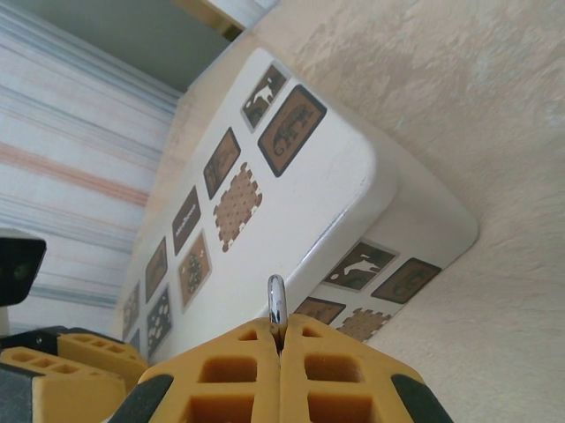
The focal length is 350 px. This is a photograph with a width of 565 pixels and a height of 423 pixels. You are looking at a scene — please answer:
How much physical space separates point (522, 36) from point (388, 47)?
9.9 centimetres

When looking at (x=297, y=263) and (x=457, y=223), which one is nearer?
(x=297, y=263)

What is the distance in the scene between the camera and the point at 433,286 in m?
0.176

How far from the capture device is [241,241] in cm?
17.3

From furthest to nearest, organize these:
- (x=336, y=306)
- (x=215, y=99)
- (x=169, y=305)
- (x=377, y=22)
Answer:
(x=215, y=99), (x=377, y=22), (x=169, y=305), (x=336, y=306)

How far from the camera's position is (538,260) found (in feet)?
0.473

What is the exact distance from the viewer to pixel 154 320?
23.5 centimetres

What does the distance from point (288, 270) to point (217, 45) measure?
711 mm

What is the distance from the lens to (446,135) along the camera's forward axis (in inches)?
7.84

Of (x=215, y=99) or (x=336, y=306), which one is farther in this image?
(x=215, y=99)

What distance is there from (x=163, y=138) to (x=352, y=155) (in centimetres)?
75.2

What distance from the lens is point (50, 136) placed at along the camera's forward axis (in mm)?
670

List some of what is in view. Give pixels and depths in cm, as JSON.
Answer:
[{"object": "shackle", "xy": [277, 304], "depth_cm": 8.8}]

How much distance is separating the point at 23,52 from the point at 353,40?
669 millimetres

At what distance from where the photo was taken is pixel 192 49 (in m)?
0.744

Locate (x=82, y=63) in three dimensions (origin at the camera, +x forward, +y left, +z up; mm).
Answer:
(713, 409, 303)

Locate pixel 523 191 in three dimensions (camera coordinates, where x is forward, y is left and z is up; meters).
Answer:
(0.157, -0.111, 0.008)

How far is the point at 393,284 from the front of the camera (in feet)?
0.548
